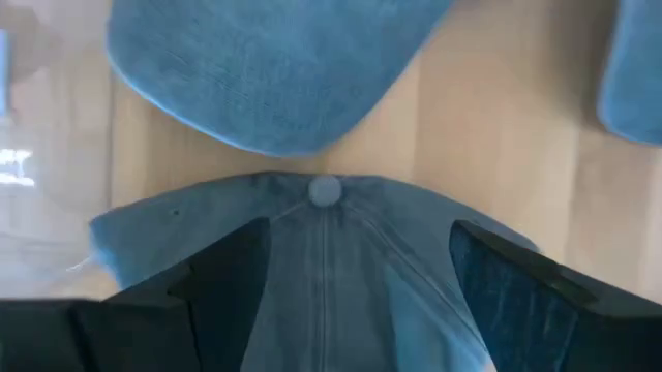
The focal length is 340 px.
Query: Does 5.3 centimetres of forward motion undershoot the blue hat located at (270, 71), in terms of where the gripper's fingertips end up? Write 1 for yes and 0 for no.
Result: 1
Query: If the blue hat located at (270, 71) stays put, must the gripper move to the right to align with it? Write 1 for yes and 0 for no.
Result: 0
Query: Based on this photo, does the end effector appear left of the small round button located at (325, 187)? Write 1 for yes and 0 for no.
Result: 0
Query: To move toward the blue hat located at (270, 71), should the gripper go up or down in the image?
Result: Up
